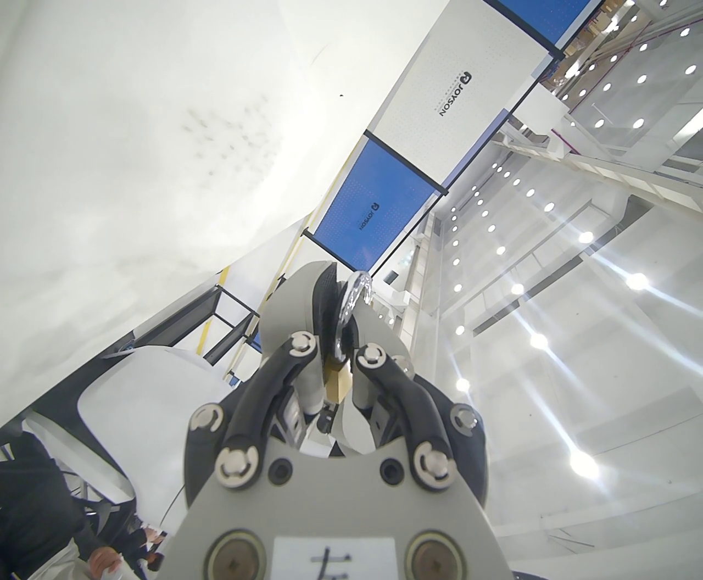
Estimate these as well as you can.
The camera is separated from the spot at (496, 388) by 766.7 centimetres.
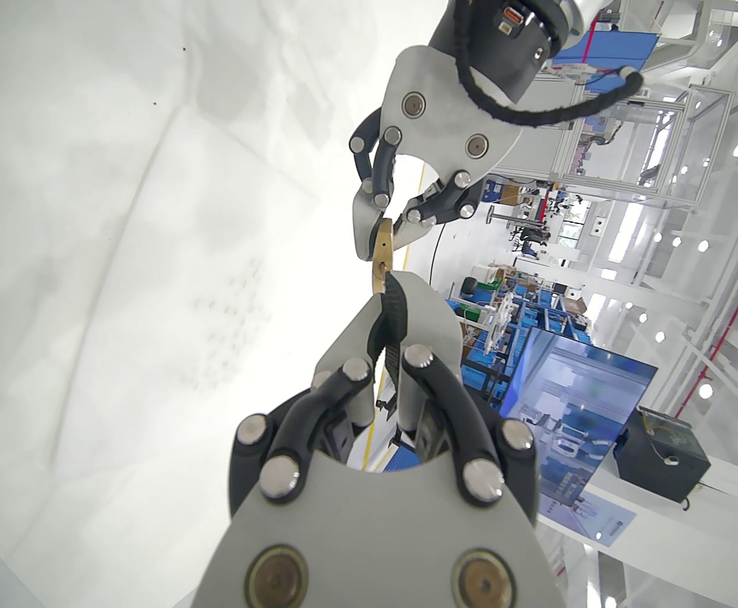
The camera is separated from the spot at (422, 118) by 15.1 centimetres.
